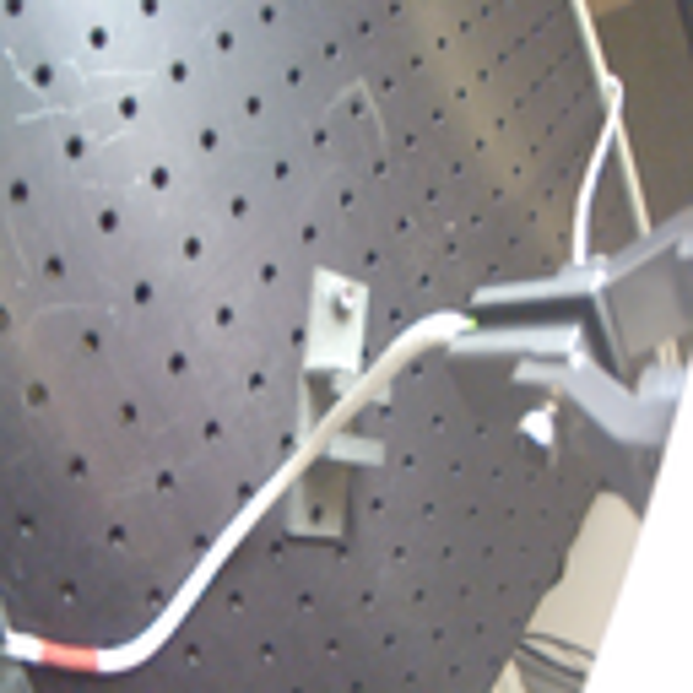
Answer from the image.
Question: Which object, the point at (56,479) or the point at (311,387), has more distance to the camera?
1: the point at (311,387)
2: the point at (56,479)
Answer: 1

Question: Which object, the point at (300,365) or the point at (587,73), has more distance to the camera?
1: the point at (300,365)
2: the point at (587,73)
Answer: 2

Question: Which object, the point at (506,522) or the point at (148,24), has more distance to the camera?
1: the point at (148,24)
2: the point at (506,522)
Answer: 2

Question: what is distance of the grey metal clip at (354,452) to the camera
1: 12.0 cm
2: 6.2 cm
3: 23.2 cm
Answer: 3

